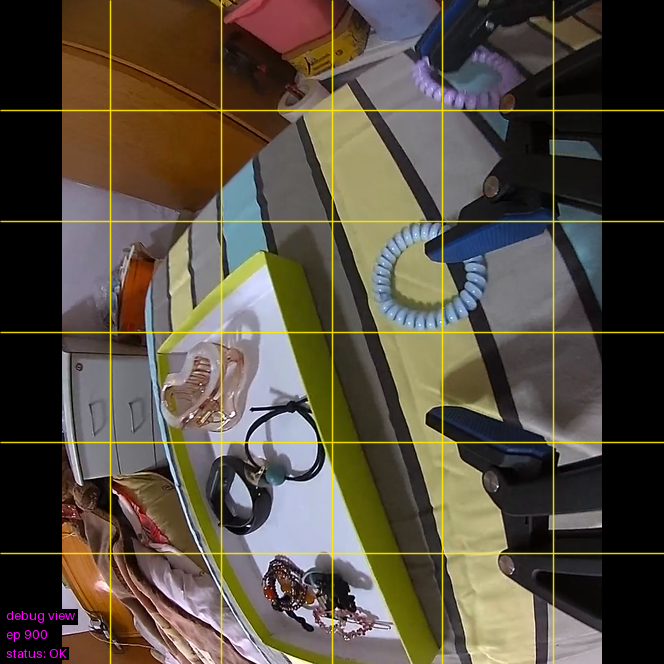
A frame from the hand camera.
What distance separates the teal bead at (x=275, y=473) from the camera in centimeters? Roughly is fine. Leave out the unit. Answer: 17
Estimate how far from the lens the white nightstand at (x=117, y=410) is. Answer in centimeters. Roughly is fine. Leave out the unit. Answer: 72
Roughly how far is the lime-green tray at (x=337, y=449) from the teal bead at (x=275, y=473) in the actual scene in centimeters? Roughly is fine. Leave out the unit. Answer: 6
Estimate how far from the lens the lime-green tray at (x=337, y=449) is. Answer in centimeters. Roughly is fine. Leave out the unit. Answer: 13
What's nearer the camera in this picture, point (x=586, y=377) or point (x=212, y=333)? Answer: point (x=586, y=377)
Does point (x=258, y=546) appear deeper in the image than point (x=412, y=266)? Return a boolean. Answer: true
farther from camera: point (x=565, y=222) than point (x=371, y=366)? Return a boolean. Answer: false
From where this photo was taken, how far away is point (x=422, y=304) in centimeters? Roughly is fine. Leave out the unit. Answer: 14
